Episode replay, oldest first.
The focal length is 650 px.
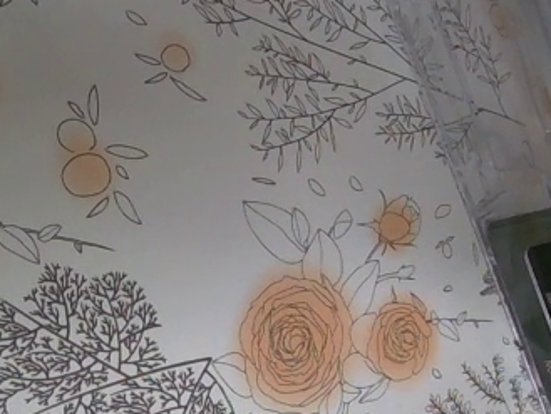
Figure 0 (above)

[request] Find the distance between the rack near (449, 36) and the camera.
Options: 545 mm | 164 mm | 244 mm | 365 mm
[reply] 244 mm
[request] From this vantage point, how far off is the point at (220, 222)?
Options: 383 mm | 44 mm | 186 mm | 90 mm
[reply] 186 mm
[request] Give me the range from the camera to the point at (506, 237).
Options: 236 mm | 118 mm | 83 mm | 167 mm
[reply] 236 mm
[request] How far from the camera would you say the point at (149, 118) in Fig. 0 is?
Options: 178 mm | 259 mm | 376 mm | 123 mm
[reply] 178 mm
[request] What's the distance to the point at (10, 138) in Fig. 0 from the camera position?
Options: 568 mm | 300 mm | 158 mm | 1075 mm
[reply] 158 mm
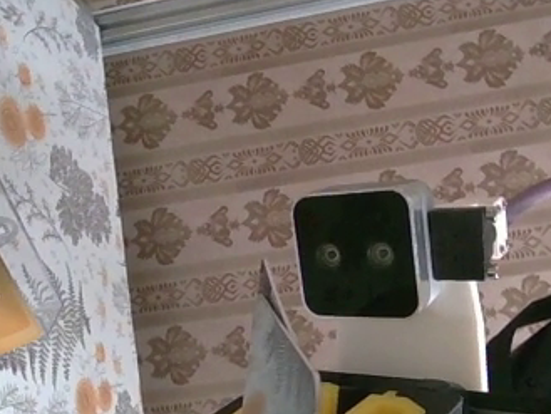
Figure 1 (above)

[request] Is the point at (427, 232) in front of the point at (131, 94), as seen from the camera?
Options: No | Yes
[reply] Yes
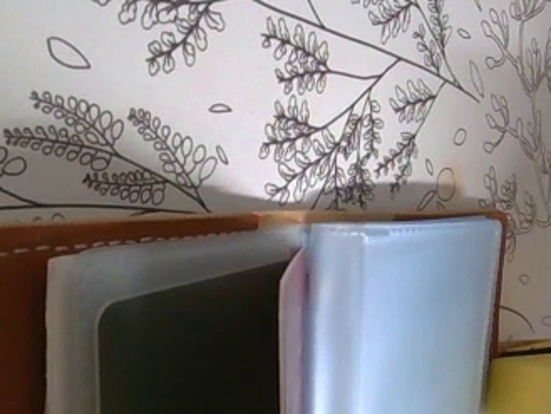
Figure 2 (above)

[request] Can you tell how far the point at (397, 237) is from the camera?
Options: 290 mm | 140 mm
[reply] 140 mm
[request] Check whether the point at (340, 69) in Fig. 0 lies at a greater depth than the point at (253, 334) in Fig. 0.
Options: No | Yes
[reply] Yes
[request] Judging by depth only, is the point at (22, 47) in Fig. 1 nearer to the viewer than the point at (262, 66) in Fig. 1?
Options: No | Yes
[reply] Yes
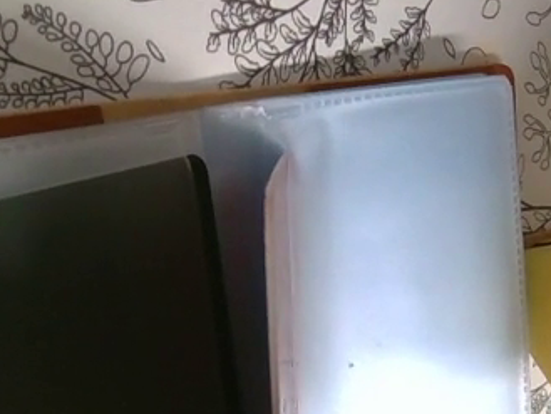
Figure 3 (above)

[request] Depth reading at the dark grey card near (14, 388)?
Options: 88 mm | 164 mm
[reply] 88 mm
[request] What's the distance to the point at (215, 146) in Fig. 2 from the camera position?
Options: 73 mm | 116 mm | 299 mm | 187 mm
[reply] 116 mm
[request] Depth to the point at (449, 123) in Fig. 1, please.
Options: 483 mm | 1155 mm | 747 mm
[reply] 747 mm
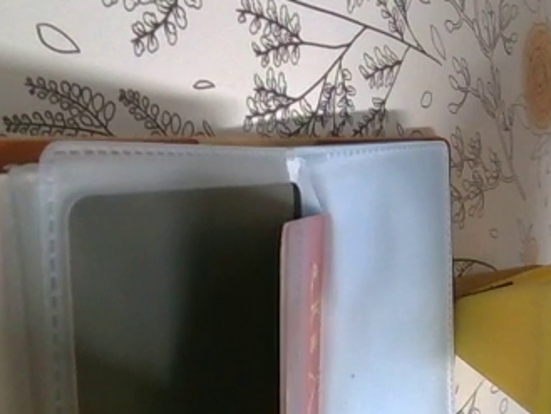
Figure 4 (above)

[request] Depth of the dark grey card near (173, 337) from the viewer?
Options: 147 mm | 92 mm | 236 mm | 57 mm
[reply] 92 mm
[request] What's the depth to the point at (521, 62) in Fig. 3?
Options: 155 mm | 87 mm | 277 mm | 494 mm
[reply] 155 mm
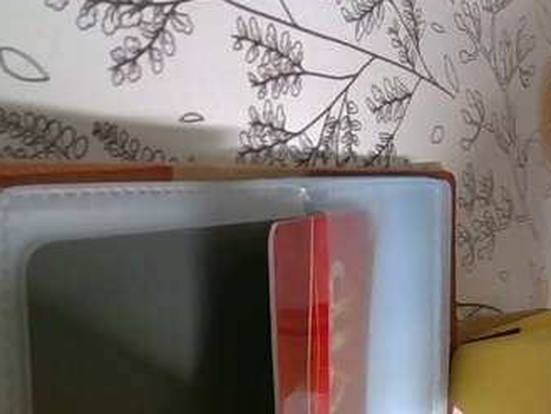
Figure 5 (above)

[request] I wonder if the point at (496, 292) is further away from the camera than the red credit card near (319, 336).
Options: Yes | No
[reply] Yes
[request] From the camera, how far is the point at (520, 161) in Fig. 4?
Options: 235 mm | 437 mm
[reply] 235 mm
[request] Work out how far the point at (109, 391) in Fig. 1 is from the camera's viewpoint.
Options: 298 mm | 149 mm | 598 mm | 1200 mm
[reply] 598 mm
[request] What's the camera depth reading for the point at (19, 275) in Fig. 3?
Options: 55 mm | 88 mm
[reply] 88 mm
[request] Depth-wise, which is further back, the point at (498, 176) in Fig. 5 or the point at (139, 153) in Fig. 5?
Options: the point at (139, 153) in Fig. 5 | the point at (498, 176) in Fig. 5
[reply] the point at (498, 176) in Fig. 5
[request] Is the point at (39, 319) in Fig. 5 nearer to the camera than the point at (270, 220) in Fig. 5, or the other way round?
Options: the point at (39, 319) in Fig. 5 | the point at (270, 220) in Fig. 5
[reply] the point at (39, 319) in Fig. 5
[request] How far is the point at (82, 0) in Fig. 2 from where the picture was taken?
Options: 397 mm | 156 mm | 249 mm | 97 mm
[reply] 97 mm
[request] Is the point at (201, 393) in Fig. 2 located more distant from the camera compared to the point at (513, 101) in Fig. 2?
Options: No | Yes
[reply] No
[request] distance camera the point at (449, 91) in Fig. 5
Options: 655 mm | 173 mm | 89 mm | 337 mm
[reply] 173 mm
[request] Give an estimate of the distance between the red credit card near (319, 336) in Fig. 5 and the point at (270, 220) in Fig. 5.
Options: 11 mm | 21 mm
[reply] 21 mm
